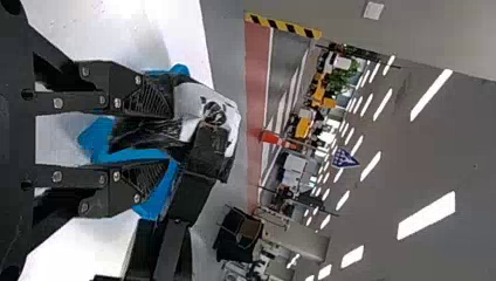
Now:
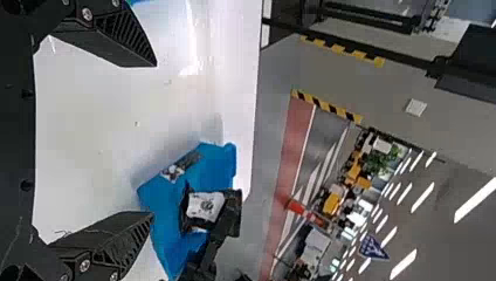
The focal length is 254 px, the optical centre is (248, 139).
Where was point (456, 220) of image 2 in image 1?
[412, 119]
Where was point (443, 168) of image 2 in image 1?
[399, 73]
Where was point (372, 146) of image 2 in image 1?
[333, 65]
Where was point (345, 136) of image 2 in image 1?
[306, 60]
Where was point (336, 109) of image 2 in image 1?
[294, 27]
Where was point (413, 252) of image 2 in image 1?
[378, 154]
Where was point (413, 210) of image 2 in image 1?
[375, 117]
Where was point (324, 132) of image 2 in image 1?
[285, 59]
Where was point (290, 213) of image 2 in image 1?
[266, 145]
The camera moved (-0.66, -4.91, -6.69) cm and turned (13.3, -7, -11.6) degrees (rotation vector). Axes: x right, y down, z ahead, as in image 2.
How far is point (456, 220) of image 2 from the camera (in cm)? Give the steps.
Same point in image 1: (412, 119)
Lens distortion: small
With the camera's turn undone = (412, 119) rotated by (-13.3, 7, 11.6) degrees = (459, 220)
Shift in x = 459 - 456 = 3 px, too small to triangulate
Depth ≈ 455.1 cm
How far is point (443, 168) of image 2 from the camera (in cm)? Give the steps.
Same point in image 1: (399, 73)
Lens distortion: small
With the camera's turn undone = (399, 73) rotated by (-13.3, 7, 11.6) degrees = (446, 167)
Shift in x = 446 - 443 = 3 px, too small to triangulate
Depth ≈ 628.0 cm
